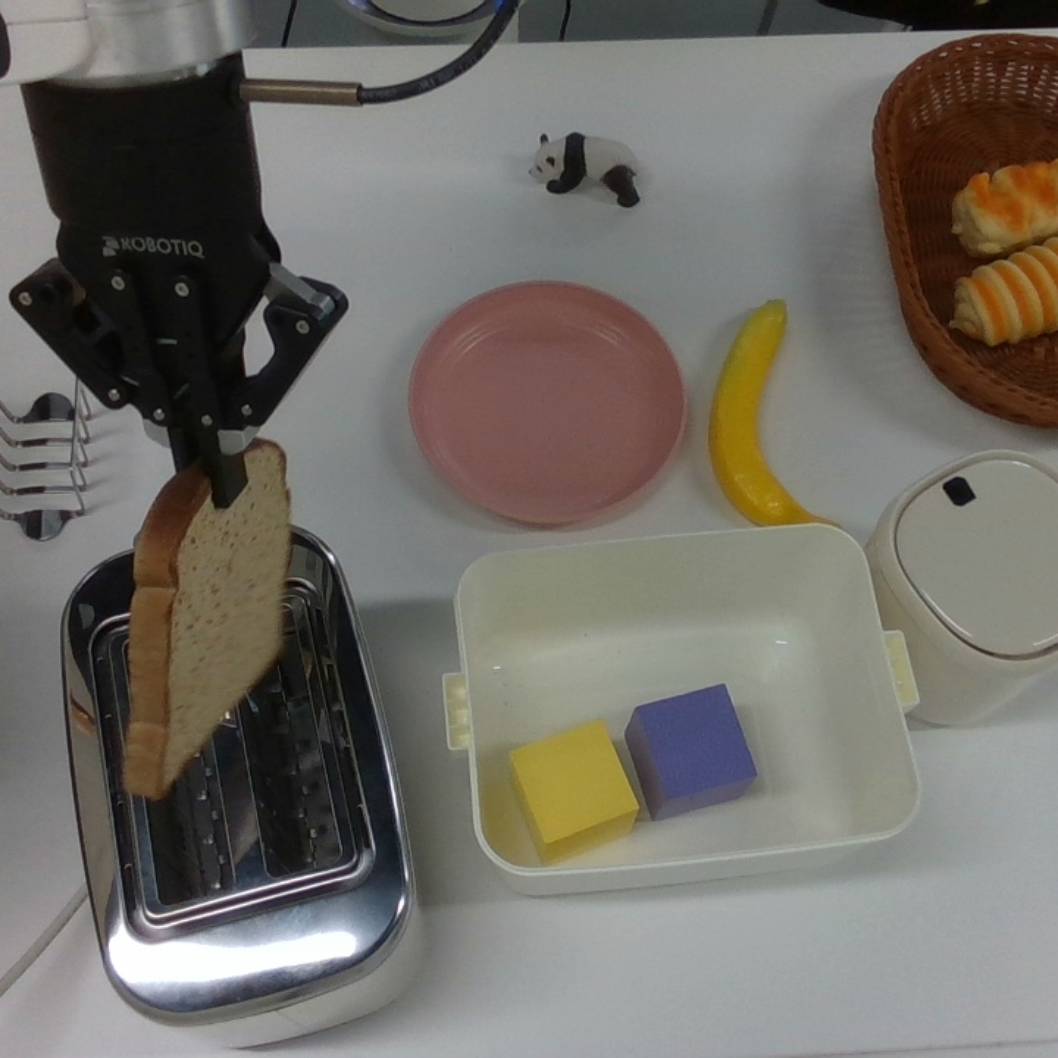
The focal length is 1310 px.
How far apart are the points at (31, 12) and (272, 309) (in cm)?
13.0
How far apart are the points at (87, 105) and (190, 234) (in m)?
0.052
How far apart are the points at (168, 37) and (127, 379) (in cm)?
15.2
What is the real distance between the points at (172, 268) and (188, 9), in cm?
9.9
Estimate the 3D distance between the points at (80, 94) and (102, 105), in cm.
2.3
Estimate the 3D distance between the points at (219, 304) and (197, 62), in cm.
8.7
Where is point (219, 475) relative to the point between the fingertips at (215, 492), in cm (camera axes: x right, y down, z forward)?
0.6, -0.7, -1.9
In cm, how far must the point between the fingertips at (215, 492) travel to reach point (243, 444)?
3.0
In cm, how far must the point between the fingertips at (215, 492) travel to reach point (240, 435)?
3.2
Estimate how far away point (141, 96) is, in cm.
43.7
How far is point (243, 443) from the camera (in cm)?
53.0
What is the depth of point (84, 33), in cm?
39.5
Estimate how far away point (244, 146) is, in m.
0.452
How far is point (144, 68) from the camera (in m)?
0.420
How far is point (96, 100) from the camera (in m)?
0.426
